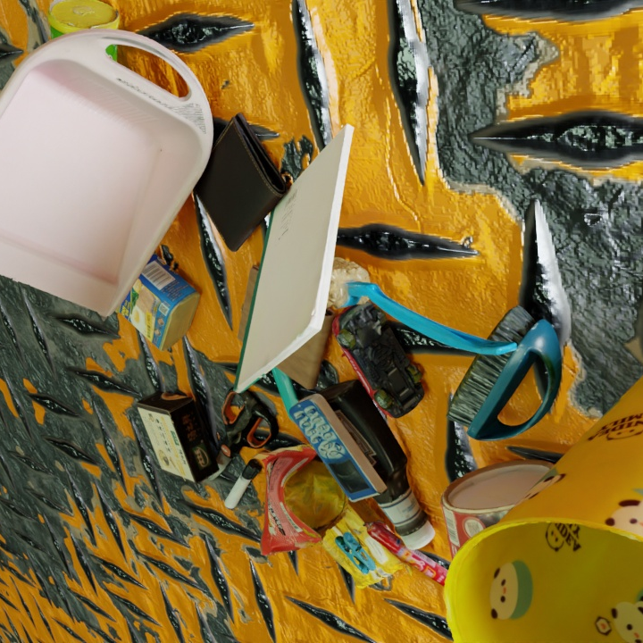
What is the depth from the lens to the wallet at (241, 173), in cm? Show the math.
Edge pixels: (241, 113), (232, 251)
Actual span across the line of sight: about 14.0 cm
Apparent span = sqrt((241 - 232)^2 + (251 - 113)^2) = 138 px
Focal length: about 820 px
Distance = focal length * actual span / apparent span = 820 * 14.0 / 138 = 83.2 cm
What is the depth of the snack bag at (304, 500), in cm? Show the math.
Edge pixels: (300, 445), (300, 549)
Actual span across the line of sight: about 12.1 cm
Apparent span = 549 - 445 = 104 px
Distance = focal length * actual span / apparent span = 820 * 12.1 / 104 = 95.4 cm
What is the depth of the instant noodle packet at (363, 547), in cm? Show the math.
Edge pixels: (334, 523), (388, 581)
Actual span across the line of sight: about 9.3 cm
Apparent span = sqrt((388 - 334)^2 + (581 - 523)^2) = 79 px
Distance = focal length * actual span / apparent span = 820 * 9.3 / 79 = 96.5 cm
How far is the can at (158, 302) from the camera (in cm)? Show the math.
Edge pixels: (134, 283), (188, 329)
Actual span across the line of sight: about 8.7 cm
Apparent span = sqrt((188 - 134)^2 + (329 - 283)^2) = 71 px
Distance = focal length * actual span / apparent span = 820 * 8.7 / 71 = 100.5 cm
